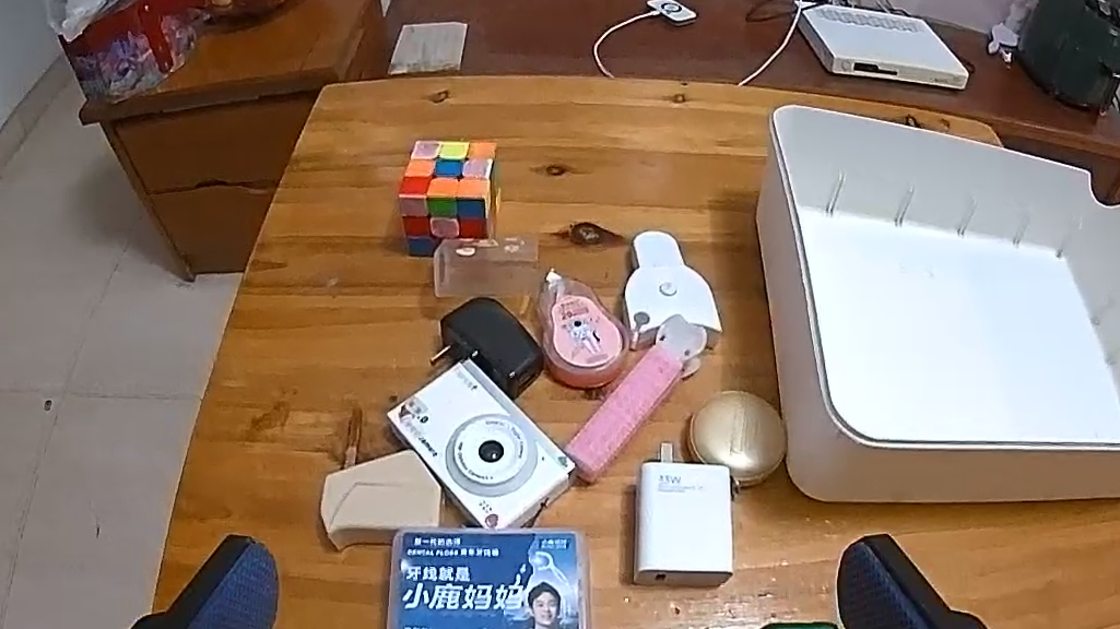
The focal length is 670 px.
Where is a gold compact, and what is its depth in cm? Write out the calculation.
Pixel: (741, 435)
Edge pixels: (698, 410), (782, 461)
Size in the image = √((782 - 698)² + (461 - 410)²) = 98 px
True size ≈ 5.3 cm
Distance = focal length × true size / size in the image = 670 × 5.3 / 98 = 36.2 cm
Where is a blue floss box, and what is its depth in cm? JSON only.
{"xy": [492, 597], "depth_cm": 27.6}
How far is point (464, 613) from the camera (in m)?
0.27
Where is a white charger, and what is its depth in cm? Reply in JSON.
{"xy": [680, 503], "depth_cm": 30.9}
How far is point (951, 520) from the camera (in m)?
0.33
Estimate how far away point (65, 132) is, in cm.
163.5
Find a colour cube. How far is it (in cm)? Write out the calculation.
Pixel: (449, 178)
Edge pixels: (399, 198), (495, 198)
Size in the image = 495 - 399 = 96 px
True size ≈ 5.8 cm
Distance = focal length × true size / size in the image = 670 × 5.8 / 96 = 40.5 cm
